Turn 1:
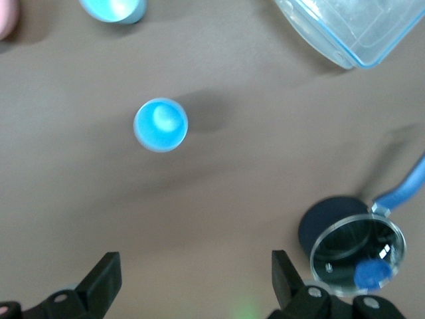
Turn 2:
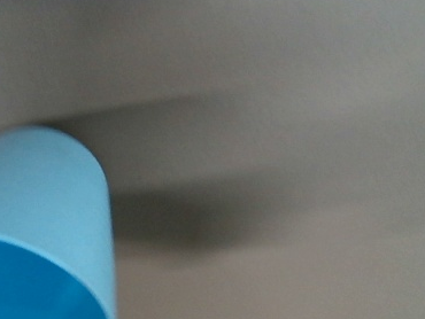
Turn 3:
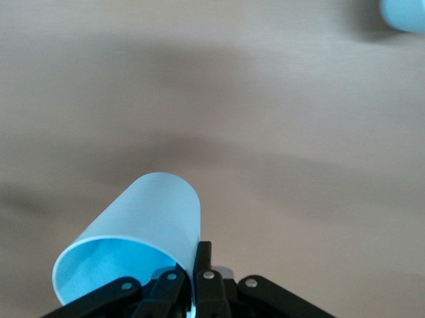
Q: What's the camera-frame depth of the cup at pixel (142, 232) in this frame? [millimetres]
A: 122
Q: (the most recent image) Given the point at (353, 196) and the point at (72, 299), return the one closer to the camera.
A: point at (72, 299)
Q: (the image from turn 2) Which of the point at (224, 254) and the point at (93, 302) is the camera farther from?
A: point at (224, 254)
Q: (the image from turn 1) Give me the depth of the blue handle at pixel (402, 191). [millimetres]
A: 407
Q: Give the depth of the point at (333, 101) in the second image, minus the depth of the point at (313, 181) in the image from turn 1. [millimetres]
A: -319
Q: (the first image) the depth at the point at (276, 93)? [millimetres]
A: 447
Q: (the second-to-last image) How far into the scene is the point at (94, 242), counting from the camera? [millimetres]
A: 134
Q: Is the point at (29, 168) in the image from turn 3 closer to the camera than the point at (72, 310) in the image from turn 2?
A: no
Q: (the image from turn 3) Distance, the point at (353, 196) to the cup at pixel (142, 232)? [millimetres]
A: 279
